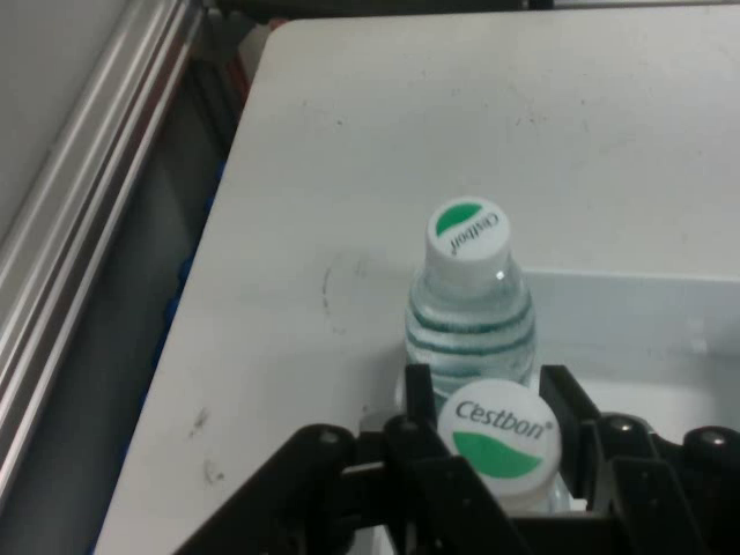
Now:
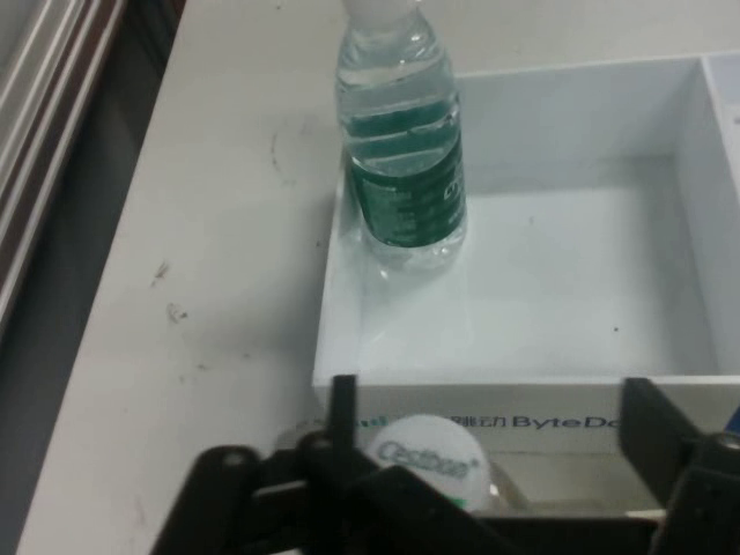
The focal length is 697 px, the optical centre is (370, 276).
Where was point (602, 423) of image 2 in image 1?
out of view
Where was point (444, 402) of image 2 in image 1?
out of view
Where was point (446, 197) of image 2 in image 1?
hidden
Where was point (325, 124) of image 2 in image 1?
[380, 265]
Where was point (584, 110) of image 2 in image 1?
[661, 311]
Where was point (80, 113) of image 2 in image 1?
[128, 195]
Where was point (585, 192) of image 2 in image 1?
[653, 387]
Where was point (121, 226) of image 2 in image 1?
[164, 359]
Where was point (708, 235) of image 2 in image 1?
out of view
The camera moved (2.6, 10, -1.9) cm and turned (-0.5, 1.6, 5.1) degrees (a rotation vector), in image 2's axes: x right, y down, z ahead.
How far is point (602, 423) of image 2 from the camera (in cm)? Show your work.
In image 1: out of view, so can't triangulate
Depth by eye ≈ 31.8 cm
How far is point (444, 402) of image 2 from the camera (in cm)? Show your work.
In image 1: out of view, so can't triangulate
Depth by eye ≈ 31.3 cm
